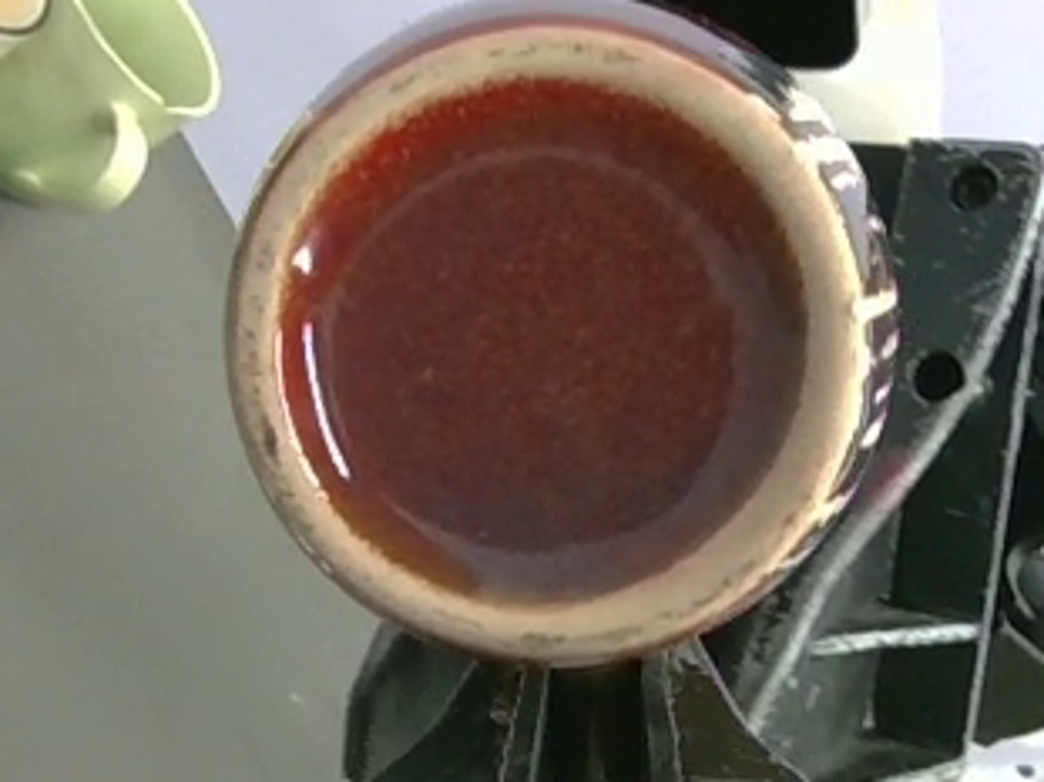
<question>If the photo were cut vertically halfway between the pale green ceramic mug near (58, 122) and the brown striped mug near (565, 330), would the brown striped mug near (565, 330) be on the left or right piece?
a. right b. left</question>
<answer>a</answer>
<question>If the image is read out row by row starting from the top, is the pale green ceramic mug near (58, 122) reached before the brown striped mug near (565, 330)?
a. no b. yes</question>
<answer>b</answer>
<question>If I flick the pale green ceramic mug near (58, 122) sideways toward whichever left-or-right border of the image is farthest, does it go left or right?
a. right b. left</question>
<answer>a</answer>
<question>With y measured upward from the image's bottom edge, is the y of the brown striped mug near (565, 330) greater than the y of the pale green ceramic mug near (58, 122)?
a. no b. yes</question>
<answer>a</answer>
